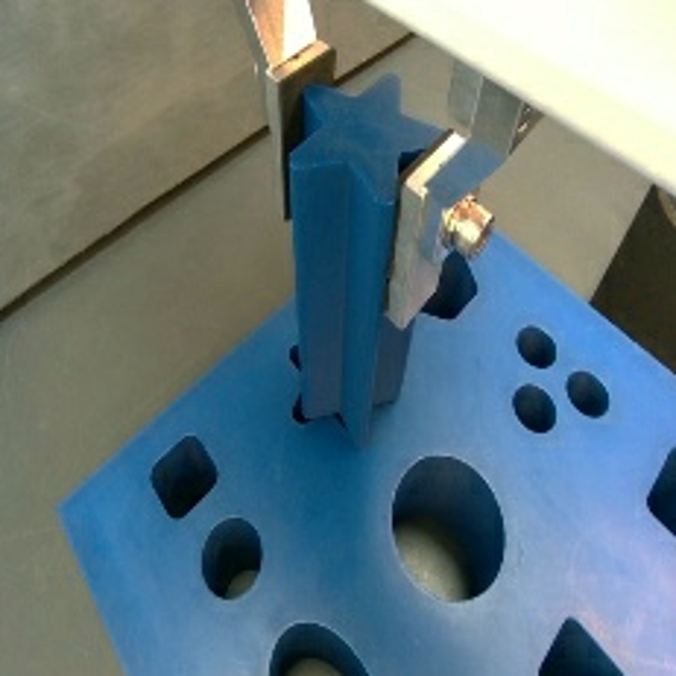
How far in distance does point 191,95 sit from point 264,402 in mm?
221

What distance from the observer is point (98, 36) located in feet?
0.976

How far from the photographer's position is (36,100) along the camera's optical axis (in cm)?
28.0

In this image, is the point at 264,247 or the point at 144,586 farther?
the point at 264,247

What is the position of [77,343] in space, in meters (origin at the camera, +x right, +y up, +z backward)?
(-0.158, -0.003, -0.272)

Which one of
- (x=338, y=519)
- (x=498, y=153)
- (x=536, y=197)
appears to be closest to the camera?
(x=498, y=153)

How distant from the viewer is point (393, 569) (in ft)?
0.555

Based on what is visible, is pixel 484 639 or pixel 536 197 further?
pixel 536 197

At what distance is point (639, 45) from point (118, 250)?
0.312 metres

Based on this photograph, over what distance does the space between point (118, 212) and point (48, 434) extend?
0.412ft

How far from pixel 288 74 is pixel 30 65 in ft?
0.805

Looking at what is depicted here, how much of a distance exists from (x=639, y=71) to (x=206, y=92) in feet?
1.083

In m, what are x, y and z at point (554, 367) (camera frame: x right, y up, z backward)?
(0.099, -0.010, -0.212)

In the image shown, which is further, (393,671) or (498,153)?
(393,671)

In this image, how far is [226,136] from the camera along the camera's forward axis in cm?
35.3

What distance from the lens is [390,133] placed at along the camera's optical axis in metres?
0.125

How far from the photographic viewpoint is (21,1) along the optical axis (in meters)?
0.274

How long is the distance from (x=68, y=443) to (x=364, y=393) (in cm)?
17.7

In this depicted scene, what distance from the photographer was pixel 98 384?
0.259 meters

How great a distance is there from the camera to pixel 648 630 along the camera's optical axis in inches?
6.37

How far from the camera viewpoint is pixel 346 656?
0.548 feet

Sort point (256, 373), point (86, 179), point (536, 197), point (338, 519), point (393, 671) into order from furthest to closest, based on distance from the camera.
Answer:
point (536, 197) > point (86, 179) > point (256, 373) > point (338, 519) > point (393, 671)

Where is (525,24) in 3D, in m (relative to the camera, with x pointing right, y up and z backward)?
(0.029, 0.037, -0.072)
